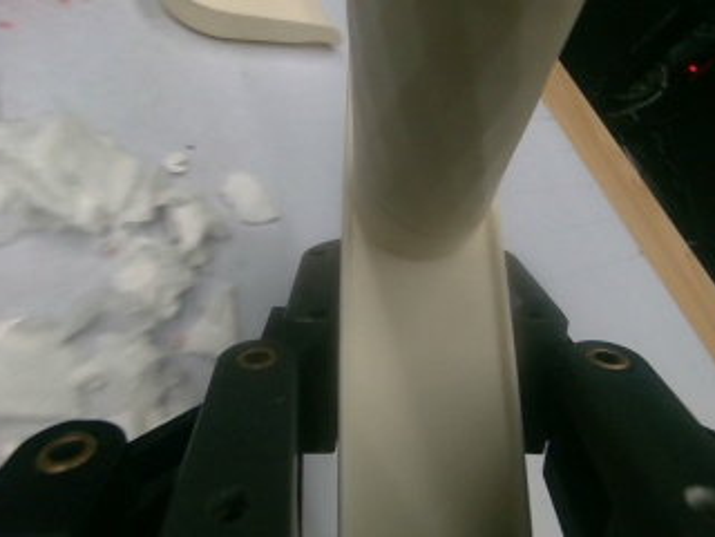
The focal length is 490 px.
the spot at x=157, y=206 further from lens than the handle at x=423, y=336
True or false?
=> true
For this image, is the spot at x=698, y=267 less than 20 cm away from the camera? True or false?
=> false
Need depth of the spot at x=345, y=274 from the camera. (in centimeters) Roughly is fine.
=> 9
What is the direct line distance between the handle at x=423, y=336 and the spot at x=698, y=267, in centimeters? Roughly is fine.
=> 40
